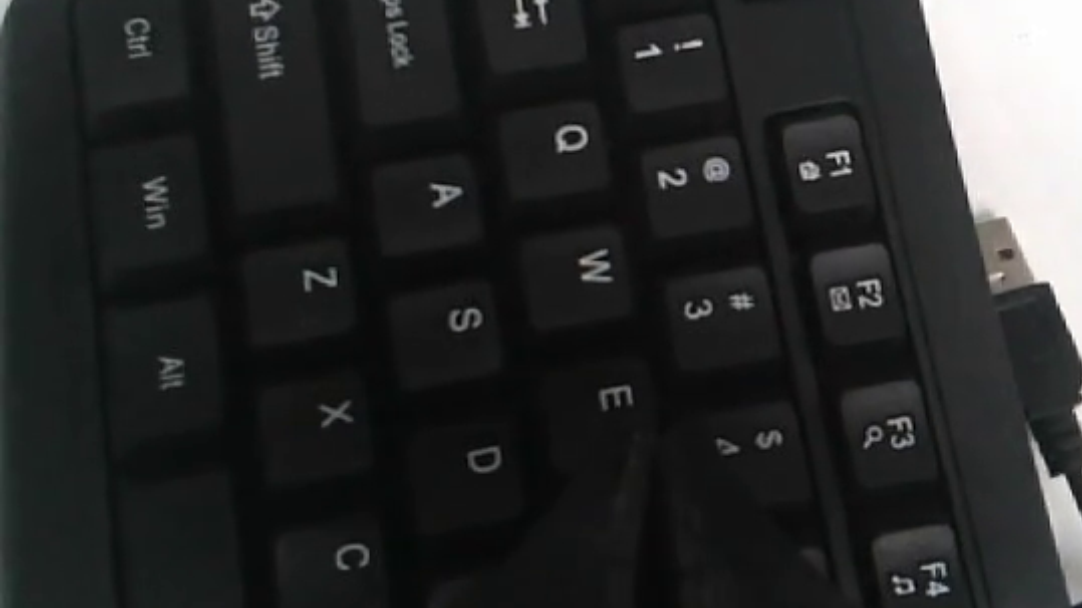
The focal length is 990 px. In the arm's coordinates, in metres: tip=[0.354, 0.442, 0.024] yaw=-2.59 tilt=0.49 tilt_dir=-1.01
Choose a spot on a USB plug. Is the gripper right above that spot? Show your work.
USB plug: at (1016, 271)
Going straight down, the gripper lands at: (650, 539)
Error right in the image ≈ 0.058 m
Error up in the image ≈ 0.041 m
Image right, in the arm's axes = (cos(yaw), sin(yaw)) = (cos(-2.59), sin(-2.59)) = (-0.852, -0.524)
Image up, in the arm's axes = (-sin(yaw), cos(yaw)) = (0.524, -0.852)
Move = error right × image right + error up × image up = 0.058 × (-0.852, -0.524) + 0.041 × (0.524, -0.852) = (-0.028, -0.065) m
New position = tip + move = (0.354, 0.442) + (-0.028, -0.065) = (0.326, 0.377) m
Distance to move = √((-0.028)² + (-0.065)²) = 0.071 m
Lined up (within 0.02 m)? 0.071 ≥ 0.02, so no
